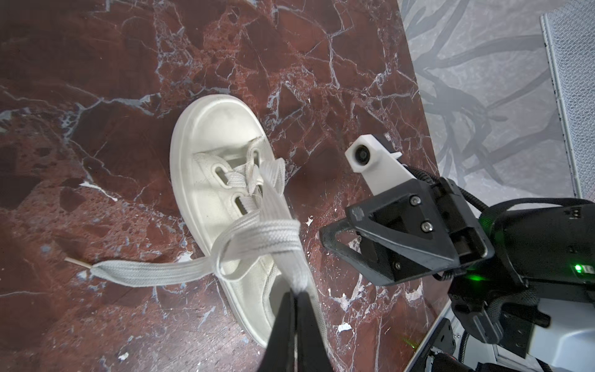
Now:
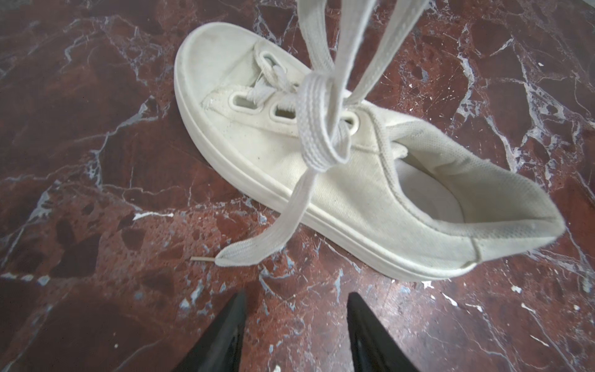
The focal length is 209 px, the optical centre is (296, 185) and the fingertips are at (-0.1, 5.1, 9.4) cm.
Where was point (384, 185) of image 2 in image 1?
[260, 292]
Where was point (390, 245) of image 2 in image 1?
[248, 317]
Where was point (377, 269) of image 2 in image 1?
[236, 319]
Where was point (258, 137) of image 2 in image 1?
[216, 202]
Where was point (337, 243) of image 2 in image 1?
[223, 290]
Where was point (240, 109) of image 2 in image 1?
[216, 177]
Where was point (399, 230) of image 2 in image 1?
[255, 315]
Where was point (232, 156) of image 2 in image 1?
[191, 201]
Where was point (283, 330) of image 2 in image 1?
[147, 329]
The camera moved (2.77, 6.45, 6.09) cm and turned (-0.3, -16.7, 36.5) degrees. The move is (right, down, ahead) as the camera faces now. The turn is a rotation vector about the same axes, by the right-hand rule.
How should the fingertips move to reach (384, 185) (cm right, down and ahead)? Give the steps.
Match in image 1: (260, 292)
Lens distortion: small, but non-square pixels can throw off triangulation
Estimated depth ≈ 9.8 cm
Right of the camera = (x − centre x) × depth ÷ focal length = (384 − 296) × 9.8 ÷ 209 = 4.1 cm
Down from the camera = (y − centre y) × depth ÷ focal length = (185 − 185) × 9.8 ÷ 209 = 0.0 cm
From the fingertips = (right, down, depth) − fingertips = (4.1, 0.0, 9.8) − (-0.1, 5.1, 9.4) = (4.2, -5.1, 0.4) cm
Would the fingertips close on that exact spot? no
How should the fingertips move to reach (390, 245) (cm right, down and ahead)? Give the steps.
Match in image 1: (248, 317)
Lens distortion: small, but non-square pixels can throw off triangulation
Estimated depth ≈ 11.9 cm
Right of the camera ≈ 5.4 cm
Down from the camera ≈ 3.2 cm
From the fingertips = (right, down, depth) − fingertips = (5.4, 3.2, 11.9) − (-0.1, 5.1, 9.4) = (5.5, -1.9, 2.5) cm
Would the fingertips close on that exact spot? no
